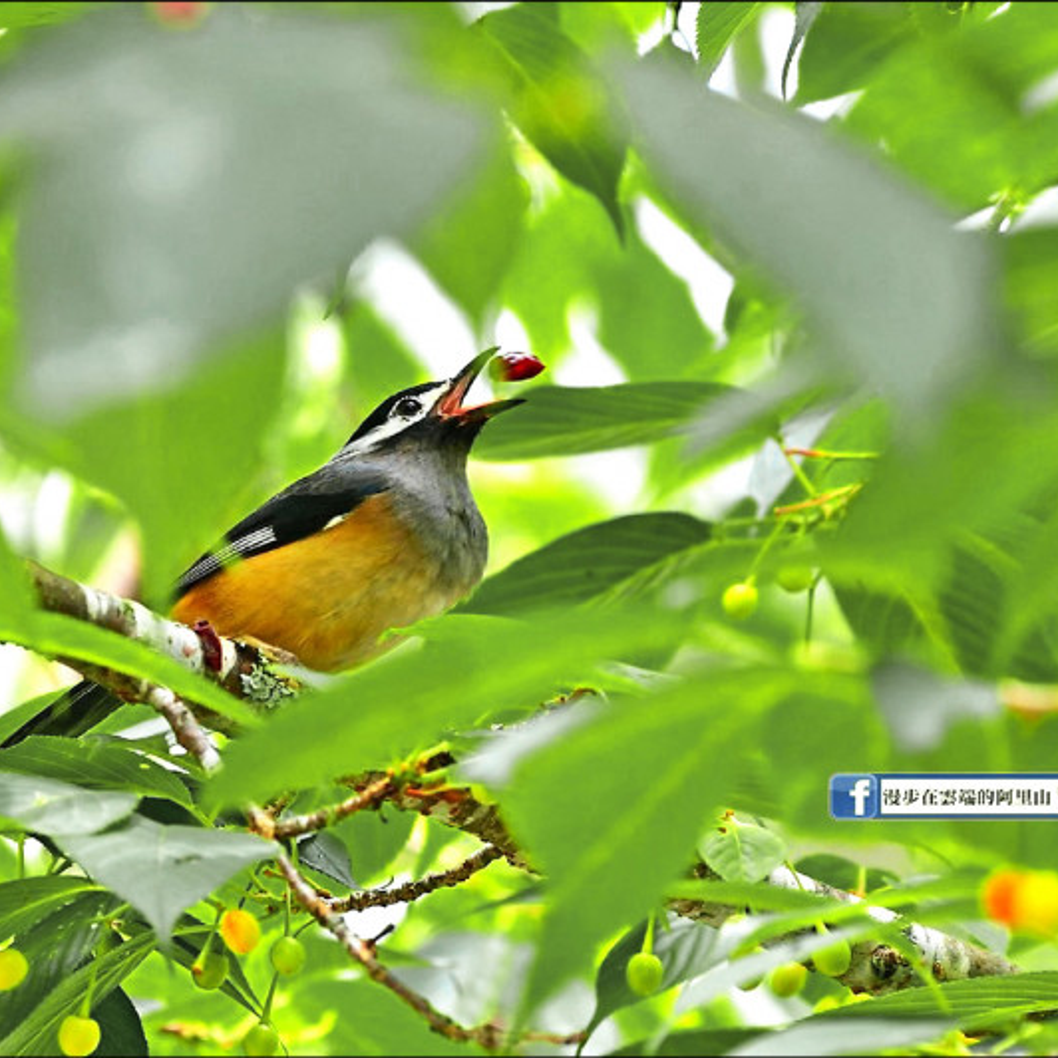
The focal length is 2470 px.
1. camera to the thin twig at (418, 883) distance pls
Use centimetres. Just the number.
83.6
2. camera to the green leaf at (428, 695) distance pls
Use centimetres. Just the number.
57.6
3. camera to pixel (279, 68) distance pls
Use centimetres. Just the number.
51.9
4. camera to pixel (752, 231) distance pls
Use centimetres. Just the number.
51.3
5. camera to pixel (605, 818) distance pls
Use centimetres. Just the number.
59.1
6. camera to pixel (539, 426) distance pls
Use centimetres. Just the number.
86.1
